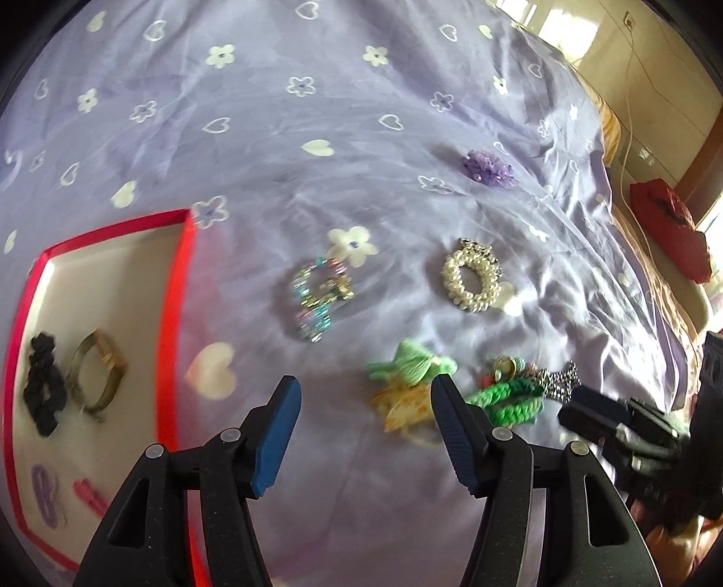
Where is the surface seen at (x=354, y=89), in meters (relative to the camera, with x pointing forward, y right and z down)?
(0.338, -0.018, -0.348)

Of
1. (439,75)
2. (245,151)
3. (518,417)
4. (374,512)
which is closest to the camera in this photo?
(374,512)

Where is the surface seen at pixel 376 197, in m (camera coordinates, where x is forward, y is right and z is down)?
(0.260, 0.010, -0.111)

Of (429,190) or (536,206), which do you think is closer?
(429,190)

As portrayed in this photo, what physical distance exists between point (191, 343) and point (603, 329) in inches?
15.48

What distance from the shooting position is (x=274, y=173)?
252 millimetres

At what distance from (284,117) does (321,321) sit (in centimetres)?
29.4

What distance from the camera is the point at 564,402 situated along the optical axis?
189mm

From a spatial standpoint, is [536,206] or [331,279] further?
[536,206]

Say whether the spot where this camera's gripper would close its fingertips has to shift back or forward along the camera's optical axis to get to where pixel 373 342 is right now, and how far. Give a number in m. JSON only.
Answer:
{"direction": "forward", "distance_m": 0.058}

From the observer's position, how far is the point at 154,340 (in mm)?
155

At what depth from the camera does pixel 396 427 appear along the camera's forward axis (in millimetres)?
148

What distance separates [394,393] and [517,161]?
0.542 m

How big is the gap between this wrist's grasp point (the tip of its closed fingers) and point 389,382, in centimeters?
3.2

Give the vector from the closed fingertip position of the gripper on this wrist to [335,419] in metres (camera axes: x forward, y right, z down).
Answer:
(0.026, -0.018, 0.030)

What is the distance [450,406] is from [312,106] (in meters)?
0.410

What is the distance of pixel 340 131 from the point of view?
1.015 feet

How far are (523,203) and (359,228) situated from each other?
276 mm

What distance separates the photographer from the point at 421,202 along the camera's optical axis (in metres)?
0.271

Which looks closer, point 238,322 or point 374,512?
point 374,512

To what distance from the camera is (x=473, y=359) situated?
0.199 metres

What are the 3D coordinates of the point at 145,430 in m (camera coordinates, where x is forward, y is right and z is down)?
(0.123, -0.140, 0.077)

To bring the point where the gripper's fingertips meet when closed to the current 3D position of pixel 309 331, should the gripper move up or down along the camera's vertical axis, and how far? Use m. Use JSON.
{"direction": "up", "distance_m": 0.020}

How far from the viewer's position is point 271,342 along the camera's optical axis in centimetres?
17.5

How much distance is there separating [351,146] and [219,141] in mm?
163

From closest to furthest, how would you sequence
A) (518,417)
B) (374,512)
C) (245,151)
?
(374,512) < (518,417) < (245,151)

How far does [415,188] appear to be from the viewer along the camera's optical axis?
0.923ft
